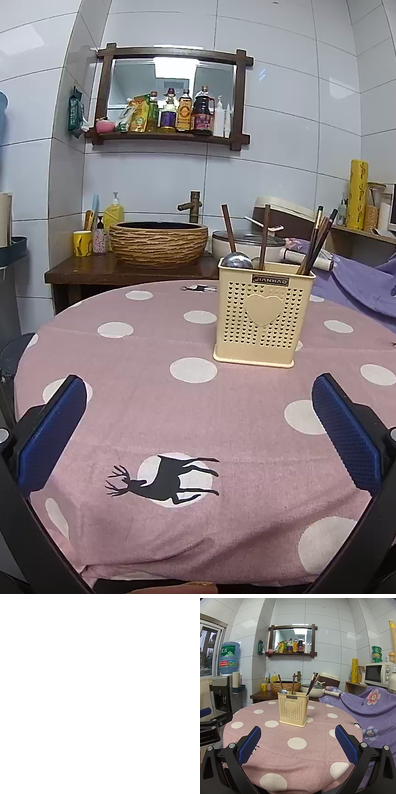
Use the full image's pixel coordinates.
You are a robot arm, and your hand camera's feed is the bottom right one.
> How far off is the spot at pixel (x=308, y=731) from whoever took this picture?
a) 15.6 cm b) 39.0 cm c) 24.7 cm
b)
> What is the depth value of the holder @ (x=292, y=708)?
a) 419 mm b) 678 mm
a)
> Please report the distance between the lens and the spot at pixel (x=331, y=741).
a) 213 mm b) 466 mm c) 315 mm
c)
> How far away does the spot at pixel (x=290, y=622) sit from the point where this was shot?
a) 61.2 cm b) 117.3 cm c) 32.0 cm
b)
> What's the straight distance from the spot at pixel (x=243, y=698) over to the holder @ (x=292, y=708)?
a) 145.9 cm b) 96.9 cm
b)
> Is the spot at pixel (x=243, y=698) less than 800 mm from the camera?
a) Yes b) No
b)
